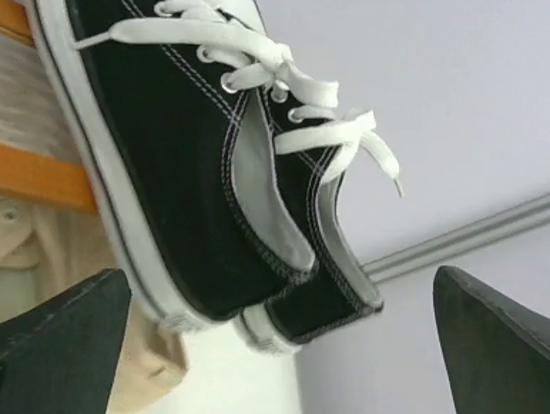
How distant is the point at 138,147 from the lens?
25.0 centimetres

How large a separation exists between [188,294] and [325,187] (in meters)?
0.101

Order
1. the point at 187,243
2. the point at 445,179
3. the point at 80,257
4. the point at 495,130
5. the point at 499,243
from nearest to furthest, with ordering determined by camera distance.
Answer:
the point at 187,243 < the point at 80,257 < the point at 495,130 < the point at 445,179 < the point at 499,243

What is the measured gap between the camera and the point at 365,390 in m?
0.838

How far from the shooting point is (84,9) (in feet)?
0.845

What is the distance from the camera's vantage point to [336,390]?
0.866 metres

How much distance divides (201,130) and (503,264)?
2.102ft

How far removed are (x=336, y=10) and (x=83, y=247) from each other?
0.834ft

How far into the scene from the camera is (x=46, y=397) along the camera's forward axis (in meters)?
0.099

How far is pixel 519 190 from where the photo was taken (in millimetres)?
720

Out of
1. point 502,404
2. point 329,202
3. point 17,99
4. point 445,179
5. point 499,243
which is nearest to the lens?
point 502,404

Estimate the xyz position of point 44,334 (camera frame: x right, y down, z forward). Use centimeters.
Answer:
(-4.1, 2.3, 9.8)

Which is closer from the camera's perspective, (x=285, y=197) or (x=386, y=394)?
(x=285, y=197)

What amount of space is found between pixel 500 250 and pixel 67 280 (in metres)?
0.644

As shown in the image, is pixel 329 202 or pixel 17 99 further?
pixel 329 202

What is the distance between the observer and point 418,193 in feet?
2.281

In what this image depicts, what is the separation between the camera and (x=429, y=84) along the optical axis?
1.685 feet

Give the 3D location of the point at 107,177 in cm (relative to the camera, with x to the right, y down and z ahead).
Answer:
(-7.6, -1.3, 25.3)

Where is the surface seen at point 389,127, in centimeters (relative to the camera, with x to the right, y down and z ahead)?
(11.7, -8.0, 56.7)

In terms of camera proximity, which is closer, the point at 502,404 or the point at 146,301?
the point at 502,404

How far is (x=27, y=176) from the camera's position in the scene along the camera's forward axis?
0.238 metres

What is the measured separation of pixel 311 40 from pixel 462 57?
0.462ft

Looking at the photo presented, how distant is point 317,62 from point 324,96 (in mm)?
184
